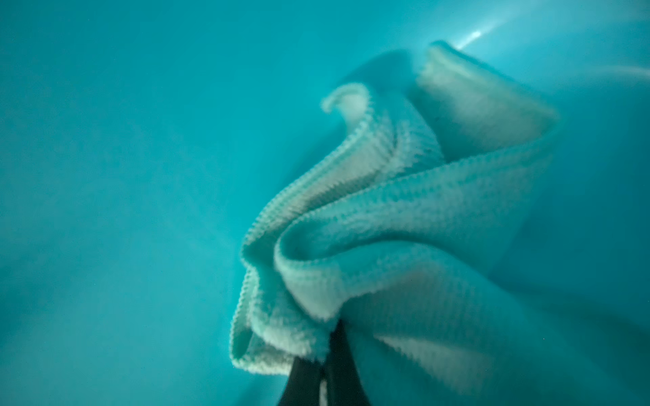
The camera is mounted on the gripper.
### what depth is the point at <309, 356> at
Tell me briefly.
The estimated depth of the point at <309, 356> from the camera is 7.1 cm.

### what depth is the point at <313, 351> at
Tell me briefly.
The estimated depth of the point at <313, 351> from the camera is 7.2 cm.

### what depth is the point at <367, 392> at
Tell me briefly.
The estimated depth of the point at <367, 392> from the camera is 8.0 cm.

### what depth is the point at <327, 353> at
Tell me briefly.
The estimated depth of the point at <327, 353> from the camera is 7.4 cm.

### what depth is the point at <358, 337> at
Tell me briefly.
The estimated depth of the point at <358, 337> from the camera is 9.1 cm.

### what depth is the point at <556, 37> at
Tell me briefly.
The estimated depth of the point at <556, 37> from the camera is 6.3 cm.

